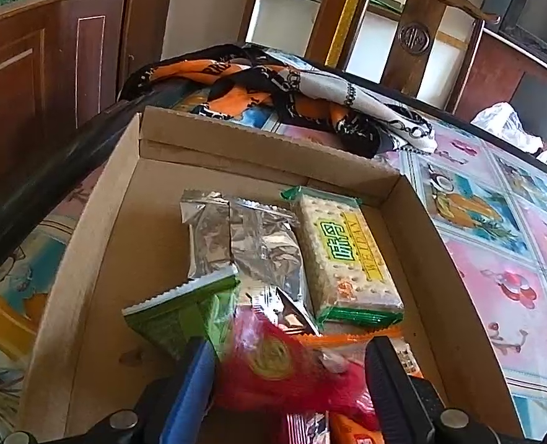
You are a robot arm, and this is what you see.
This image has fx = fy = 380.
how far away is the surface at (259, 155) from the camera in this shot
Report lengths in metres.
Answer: 0.270 metres
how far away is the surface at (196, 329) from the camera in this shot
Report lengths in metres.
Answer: 0.141 metres
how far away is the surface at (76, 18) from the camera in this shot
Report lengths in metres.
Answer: 0.994 metres
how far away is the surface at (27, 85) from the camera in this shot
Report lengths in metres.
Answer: 0.938 metres
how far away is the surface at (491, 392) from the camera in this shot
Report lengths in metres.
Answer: 0.160 metres
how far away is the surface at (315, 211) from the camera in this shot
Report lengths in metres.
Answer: 0.239 metres
